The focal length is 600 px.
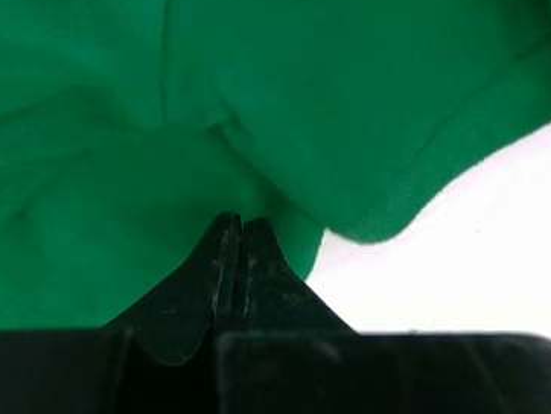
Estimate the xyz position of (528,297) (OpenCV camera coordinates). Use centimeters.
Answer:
(8.2, 2.9, 19.6)

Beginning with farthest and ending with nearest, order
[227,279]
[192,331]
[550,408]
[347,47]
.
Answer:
[347,47] > [227,279] > [192,331] > [550,408]

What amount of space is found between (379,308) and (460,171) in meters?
0.051

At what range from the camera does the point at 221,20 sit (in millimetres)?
121

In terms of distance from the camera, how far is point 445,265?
18.2 centimetres

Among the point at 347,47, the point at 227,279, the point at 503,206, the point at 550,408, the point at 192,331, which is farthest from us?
the point at 503,206

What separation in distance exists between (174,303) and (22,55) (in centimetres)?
5.9

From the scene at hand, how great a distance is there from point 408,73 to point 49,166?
0.087 metres

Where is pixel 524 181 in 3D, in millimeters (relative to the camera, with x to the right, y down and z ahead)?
(73, -7, 175)

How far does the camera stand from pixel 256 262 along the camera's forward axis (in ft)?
0.350

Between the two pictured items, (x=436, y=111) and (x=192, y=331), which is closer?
(x=192, y=331)

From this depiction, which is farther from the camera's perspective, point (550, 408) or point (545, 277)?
point (545, 277)

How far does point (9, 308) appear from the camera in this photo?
0.472 ft

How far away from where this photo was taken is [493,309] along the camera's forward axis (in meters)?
0.195

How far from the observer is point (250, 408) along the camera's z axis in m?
0.033

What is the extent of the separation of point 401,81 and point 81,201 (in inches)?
3.20

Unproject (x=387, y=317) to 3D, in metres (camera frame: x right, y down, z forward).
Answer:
(0.034, 0.034, 0.187)

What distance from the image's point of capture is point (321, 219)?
0.150 m

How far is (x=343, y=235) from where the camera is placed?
0.154 m

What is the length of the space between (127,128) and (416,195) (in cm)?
7.6

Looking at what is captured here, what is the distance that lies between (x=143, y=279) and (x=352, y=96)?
68 millimetres

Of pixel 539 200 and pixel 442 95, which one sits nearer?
pixel 442 95

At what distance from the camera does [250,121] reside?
0.132 metres
